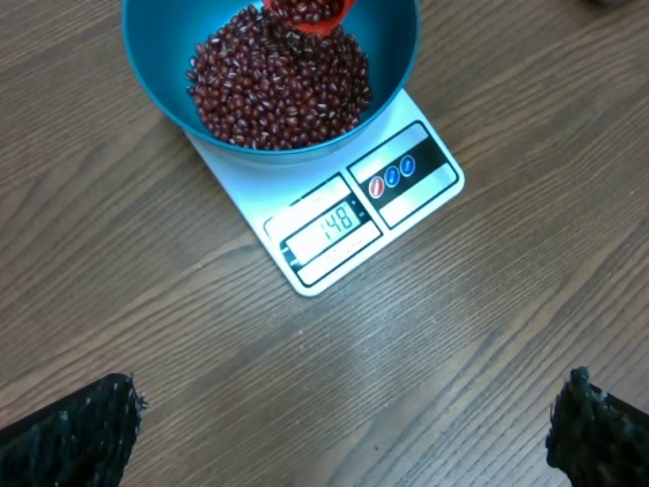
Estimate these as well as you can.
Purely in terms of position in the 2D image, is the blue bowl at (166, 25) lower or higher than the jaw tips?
Higher

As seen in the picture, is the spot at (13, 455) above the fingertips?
No

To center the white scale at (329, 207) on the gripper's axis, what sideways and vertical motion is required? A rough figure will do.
Left by 2cm, down by 4cm

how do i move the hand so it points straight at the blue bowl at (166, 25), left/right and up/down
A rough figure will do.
Left by 12cm, up by 8cm

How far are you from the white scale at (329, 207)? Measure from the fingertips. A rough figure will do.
23cm

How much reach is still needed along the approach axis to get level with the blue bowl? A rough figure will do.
24cm

